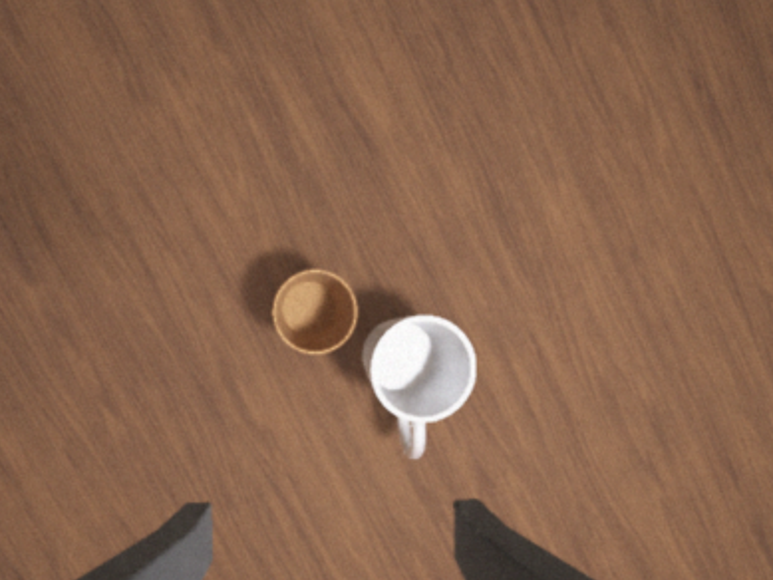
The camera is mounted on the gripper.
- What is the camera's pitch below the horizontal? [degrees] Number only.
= 79
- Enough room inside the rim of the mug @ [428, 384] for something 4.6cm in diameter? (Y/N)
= Y.
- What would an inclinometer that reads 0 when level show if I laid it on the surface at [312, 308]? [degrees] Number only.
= 0
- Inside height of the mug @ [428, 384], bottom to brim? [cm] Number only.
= 7.9
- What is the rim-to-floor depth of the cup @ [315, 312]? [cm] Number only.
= 6.4
